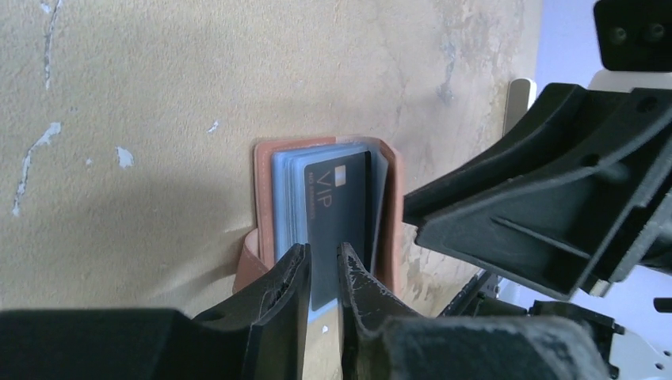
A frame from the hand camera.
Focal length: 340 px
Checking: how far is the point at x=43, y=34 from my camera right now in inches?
3.9
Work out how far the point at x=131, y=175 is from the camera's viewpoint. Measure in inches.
4.9
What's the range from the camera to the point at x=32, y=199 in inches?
4.1
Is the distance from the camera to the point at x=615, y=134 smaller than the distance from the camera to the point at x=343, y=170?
yep
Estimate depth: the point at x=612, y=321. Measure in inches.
14.0
